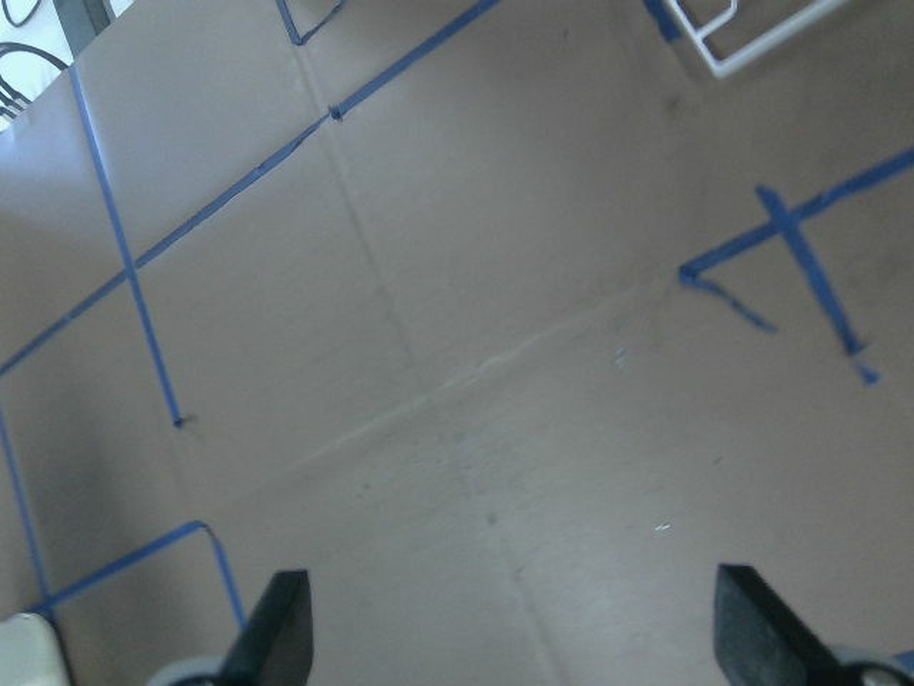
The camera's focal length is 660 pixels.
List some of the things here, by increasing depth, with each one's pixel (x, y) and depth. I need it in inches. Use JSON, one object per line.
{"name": "white plastic object", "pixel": [30, 655], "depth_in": 24.5}
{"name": "black cable", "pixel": [9, 96], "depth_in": 29.9}

